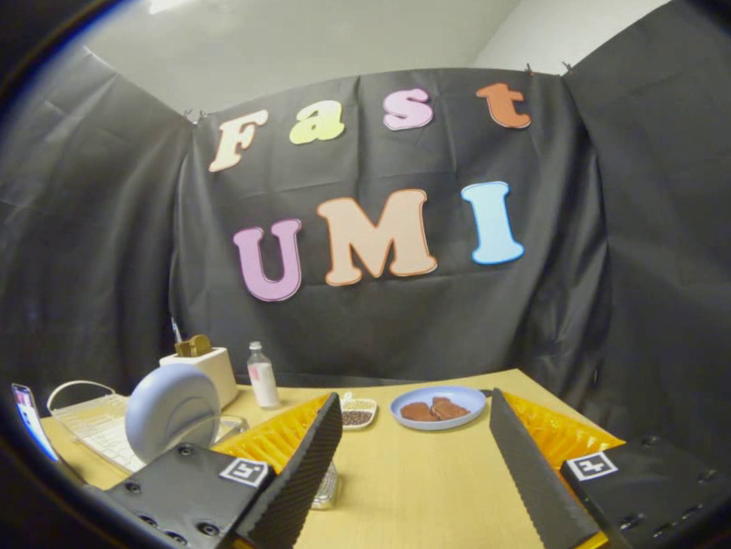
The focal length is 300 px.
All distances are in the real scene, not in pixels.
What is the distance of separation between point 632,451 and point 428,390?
0.617m

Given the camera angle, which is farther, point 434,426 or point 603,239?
point 603,239

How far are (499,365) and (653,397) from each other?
514 mm

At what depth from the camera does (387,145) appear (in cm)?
96.4

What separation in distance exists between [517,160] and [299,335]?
1.034m

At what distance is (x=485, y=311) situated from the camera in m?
0.850

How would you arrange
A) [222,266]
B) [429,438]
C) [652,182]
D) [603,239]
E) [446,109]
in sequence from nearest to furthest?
1. [429,438]
2. [652,182]
3. [603,239]
4. [446,109]
5. [222,266]

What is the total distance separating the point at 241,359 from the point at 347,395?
0.587m

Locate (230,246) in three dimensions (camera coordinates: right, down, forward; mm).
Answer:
(-534, -123, 1078)

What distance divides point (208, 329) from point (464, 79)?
154.7 centimetres

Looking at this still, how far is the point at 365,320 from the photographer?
3.160 feet

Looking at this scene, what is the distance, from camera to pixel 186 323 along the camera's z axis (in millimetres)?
1083

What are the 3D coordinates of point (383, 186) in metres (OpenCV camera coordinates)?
(0.052, -0.337, 0.960)

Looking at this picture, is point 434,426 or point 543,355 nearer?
point 434,426

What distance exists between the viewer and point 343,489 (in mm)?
310

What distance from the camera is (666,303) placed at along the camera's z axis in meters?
0.471

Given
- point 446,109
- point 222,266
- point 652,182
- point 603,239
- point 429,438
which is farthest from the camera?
point 222,266

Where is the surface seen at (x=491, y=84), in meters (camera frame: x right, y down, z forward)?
(0.458, -0.898, 0.886)

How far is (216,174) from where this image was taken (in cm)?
110.4

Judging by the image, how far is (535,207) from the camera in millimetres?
820

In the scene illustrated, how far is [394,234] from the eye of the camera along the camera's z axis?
94.8 cm

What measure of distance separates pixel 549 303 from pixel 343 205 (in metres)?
0.769

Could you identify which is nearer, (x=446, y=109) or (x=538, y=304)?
(x=538, y=304)
